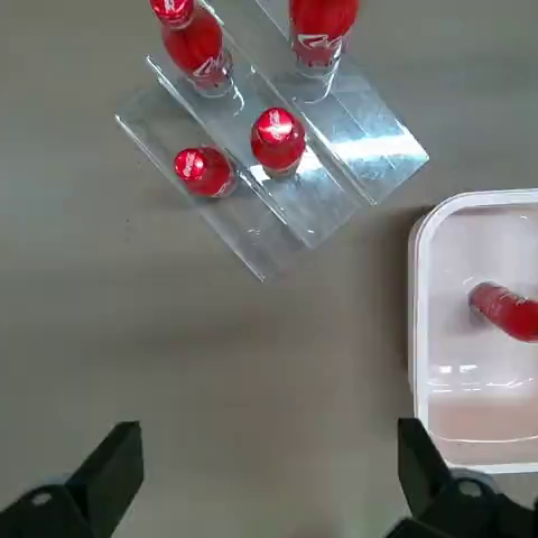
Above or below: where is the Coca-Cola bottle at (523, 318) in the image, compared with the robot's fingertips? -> Above.
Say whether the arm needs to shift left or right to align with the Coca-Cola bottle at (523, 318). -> Right.
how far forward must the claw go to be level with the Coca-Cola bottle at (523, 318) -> ~13.2 in.
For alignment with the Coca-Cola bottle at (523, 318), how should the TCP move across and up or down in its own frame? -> 10.5 in to the right, 1.5 in down.
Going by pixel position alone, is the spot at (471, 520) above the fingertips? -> No.
